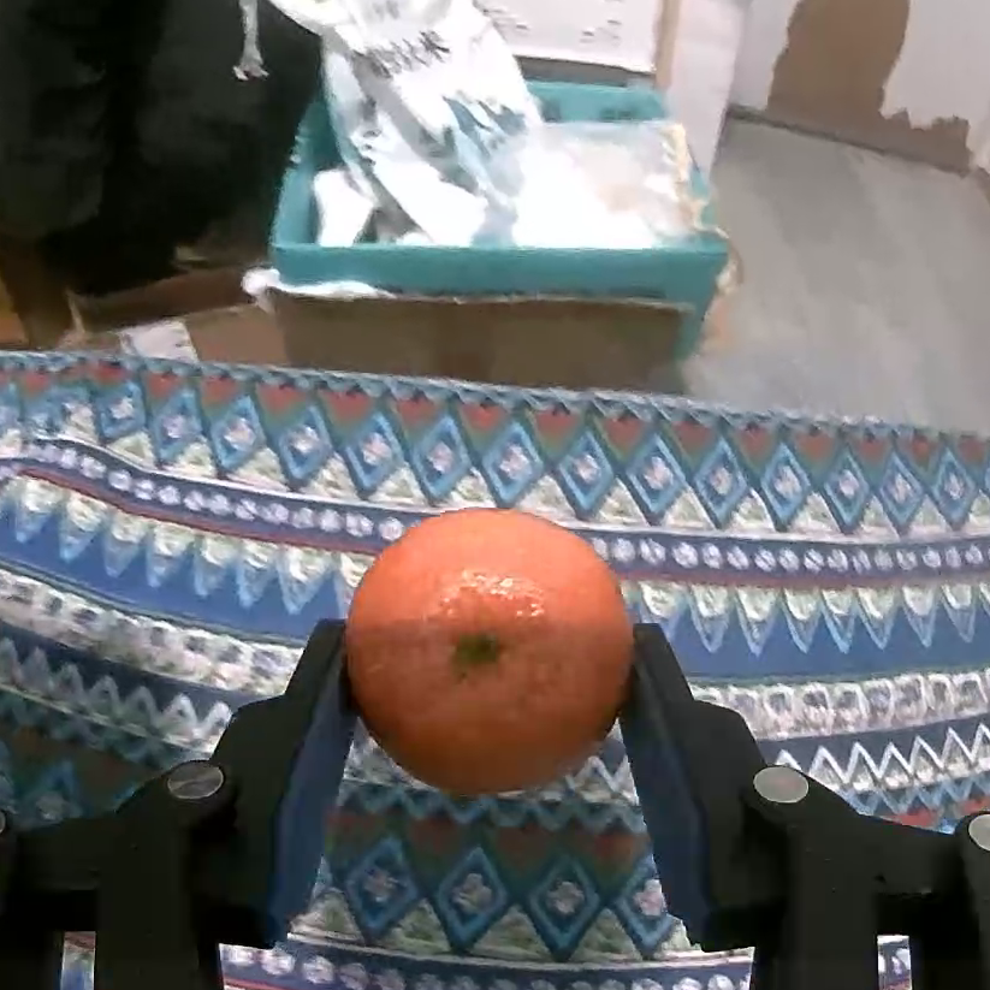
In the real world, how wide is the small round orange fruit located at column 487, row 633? 39 mm
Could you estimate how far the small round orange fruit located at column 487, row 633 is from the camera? 91 mm
